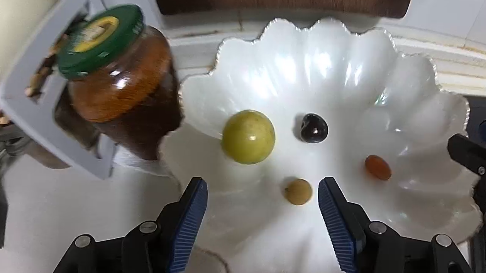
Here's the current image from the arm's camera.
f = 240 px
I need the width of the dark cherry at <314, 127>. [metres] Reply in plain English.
About 0.028 meters, judging by the image.
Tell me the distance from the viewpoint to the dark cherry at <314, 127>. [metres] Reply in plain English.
About 0.220 meters.
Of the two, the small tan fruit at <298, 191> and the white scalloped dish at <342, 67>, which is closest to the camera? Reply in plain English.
Going with the small tan fruit.
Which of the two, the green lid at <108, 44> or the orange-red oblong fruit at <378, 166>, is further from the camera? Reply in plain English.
The orange-red oblong fruit.
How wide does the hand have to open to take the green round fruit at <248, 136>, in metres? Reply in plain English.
About 0.047 meters across.
